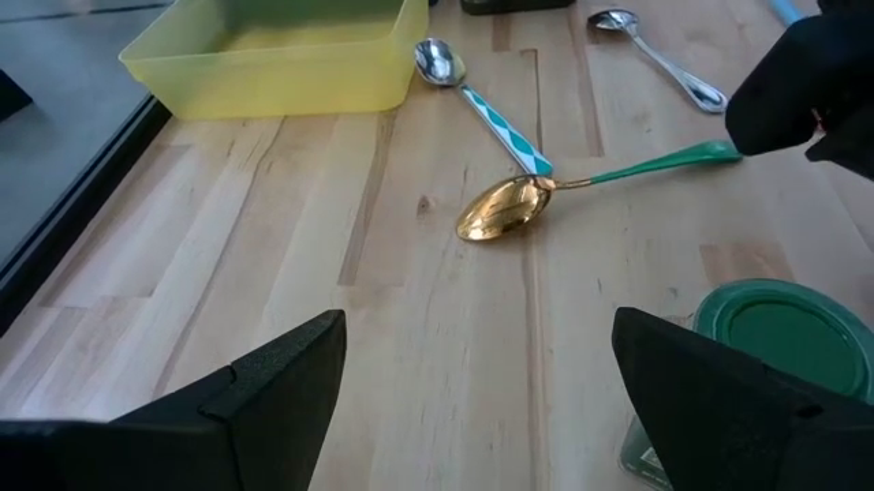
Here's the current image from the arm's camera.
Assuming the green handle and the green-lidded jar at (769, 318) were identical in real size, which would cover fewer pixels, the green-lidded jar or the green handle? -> the green handle
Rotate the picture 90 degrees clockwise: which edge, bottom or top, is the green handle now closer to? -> bottom
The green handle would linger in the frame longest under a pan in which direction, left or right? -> right
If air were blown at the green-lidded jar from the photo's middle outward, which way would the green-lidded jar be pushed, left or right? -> right
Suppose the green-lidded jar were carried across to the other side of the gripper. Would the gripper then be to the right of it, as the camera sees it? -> yes
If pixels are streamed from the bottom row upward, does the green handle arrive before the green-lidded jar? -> no
